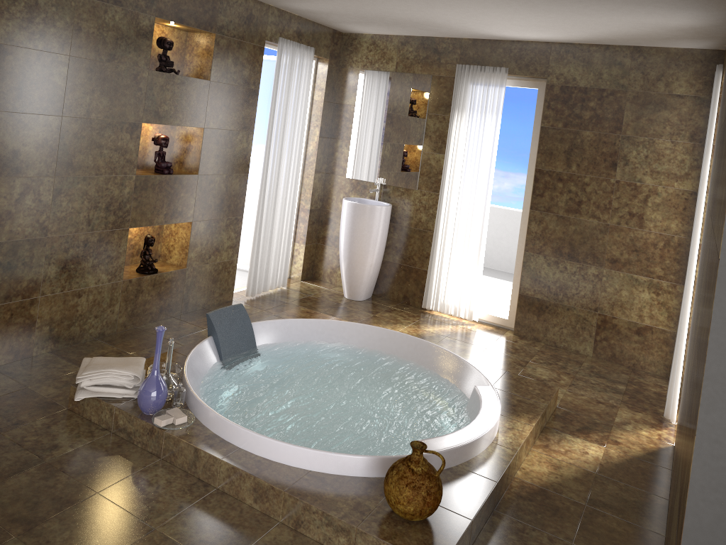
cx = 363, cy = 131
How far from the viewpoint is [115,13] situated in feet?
12.6

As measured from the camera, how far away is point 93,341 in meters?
3.94

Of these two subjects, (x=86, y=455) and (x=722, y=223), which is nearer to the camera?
(x=722, y=223)

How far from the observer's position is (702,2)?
334cm

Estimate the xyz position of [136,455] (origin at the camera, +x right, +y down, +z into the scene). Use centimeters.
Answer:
(-102, 145, 275)

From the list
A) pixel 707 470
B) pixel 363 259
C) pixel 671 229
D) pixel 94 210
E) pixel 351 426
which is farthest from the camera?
pixel 363 259

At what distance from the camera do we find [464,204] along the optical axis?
544 cm

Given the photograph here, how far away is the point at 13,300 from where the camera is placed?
3.47m

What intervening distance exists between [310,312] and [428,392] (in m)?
1.34

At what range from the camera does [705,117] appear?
4597mm

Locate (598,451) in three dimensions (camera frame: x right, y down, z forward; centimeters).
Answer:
(128, 174, 334)

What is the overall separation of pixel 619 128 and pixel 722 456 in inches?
156

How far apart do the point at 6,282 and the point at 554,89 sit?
13.6 feet

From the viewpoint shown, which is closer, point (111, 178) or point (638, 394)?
point (111, 178)

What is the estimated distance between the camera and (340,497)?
2433 millimetres

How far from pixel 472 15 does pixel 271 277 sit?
290 cm

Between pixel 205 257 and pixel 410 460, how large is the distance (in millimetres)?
2832

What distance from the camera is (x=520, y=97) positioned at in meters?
20.1

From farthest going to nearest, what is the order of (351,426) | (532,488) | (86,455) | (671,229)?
(671,229), (351,426), (532,488), (86,455)

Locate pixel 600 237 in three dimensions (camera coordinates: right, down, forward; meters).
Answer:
(1.90, 0.85, 4.91)

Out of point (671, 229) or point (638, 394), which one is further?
point (671, 229)

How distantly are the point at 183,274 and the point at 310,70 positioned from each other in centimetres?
213

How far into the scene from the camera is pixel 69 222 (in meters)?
3.72
